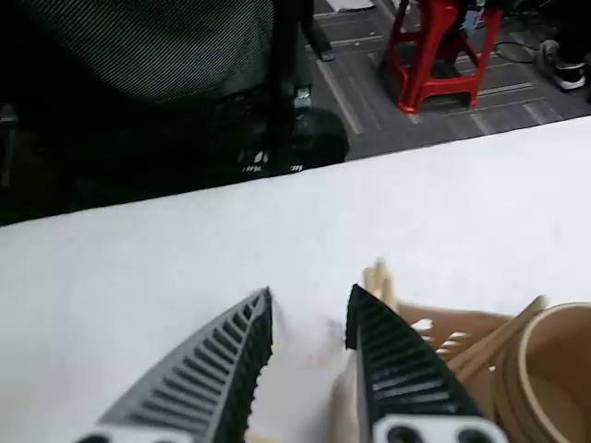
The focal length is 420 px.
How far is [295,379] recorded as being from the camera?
346mm

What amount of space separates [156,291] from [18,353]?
12.2 cm

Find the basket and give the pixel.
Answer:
[443,337]

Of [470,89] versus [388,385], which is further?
[470,89]

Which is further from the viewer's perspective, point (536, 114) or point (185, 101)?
point (536, 114)

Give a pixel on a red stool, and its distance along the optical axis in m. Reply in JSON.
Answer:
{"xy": [434, 47], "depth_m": 1.385}

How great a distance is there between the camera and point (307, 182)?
46.4 cm

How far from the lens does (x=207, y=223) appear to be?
433 millimetres

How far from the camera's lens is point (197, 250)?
41.5 cm

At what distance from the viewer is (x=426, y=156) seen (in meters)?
0.48

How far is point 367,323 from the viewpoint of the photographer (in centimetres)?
11.0

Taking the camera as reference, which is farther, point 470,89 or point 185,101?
point 470,89

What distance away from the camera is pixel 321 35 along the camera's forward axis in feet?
5.76

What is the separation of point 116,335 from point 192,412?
0.32m

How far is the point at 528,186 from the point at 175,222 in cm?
38.3

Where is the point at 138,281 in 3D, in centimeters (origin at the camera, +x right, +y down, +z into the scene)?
(-15.0, 5.6, 39.6)

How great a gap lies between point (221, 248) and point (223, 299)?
0.180ft

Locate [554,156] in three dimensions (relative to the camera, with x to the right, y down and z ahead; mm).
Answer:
(299, -76, 485)

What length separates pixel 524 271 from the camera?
0.40 meters
